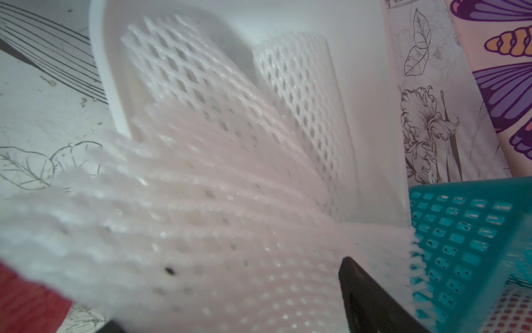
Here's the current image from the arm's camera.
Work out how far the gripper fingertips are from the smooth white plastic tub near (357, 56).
14.6cm

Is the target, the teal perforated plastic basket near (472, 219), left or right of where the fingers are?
Right

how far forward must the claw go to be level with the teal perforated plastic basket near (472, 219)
4.7cm

